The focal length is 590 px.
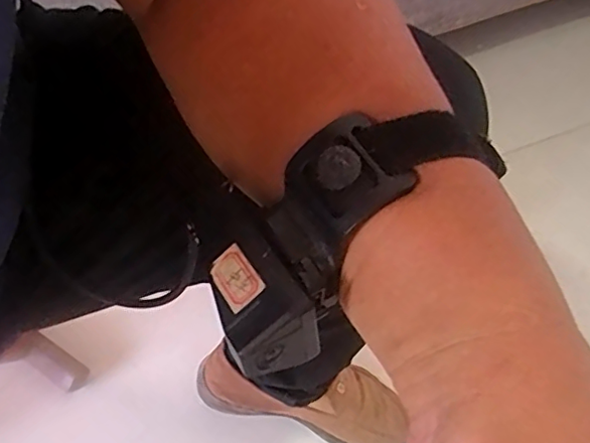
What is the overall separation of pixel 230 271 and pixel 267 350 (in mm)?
31

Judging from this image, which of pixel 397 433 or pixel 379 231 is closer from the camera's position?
pixel 379 231

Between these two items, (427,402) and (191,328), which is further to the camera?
(191,328)

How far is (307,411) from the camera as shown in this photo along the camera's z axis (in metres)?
0.640

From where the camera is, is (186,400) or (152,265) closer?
(152,265)

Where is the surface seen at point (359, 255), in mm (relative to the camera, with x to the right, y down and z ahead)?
(22, 11, 194)

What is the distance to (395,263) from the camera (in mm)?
181

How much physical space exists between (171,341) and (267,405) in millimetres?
169

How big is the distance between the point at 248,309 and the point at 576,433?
0.104 metres

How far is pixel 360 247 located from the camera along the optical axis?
19.2cm

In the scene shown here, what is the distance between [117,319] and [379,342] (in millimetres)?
629

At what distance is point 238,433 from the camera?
26.83 inches

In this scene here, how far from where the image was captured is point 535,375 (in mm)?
149

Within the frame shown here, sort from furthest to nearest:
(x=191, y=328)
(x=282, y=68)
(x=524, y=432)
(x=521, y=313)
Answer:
(x=191, y=328) > (x=282, y=68) > (x=521, y=313) > (x=524, y=432)

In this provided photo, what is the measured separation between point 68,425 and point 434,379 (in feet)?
2.081

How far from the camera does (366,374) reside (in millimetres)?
709

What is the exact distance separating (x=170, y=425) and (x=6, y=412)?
19.3 centimetres

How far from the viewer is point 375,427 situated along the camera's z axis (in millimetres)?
659

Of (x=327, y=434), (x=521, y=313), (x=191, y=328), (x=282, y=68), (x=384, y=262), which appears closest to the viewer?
(x=521, y=313)

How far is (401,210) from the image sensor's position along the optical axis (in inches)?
7.25

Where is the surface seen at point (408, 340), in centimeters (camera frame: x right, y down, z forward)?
(3.5, 3.7, 18.1)

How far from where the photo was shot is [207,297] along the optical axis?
765 millimetres

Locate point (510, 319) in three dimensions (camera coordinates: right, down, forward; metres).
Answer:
(0.059, 0.027, 0.159)
